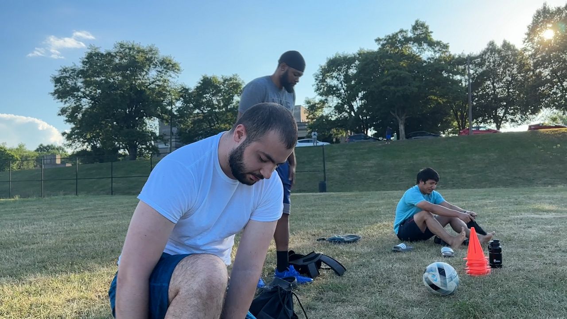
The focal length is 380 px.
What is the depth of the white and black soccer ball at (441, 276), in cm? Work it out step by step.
Edge pixels: (422, 279), (459, 279)
Real span ≈ 27.2 cm
Span in the image = 459 − 422 = 37 px
Distance from the camera = focal length × real span / span in the image = 380 × 27.2 / 37 = 279.4 cm
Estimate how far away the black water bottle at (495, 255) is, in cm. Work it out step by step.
Edge pixels: (494, 238), (496, 268)
Real span ≈ 26.7 cm
Span in the image = √((496 − 494)² + (268 − 238)²) = 30 px
Distance from the camera = focal length × real span / span in the image = 380 × 26.7 / 30 = 338.2 cm
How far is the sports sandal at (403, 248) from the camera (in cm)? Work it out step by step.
Edge pixels: (392, 247), (412, 247)
Real span ≈ 22.6 cm
Span in the image = 412 − 392 = 20 px
Distance from the camera = focal length × real span / span in the image = 380 × 22.6 / 20 = 429.4 cm
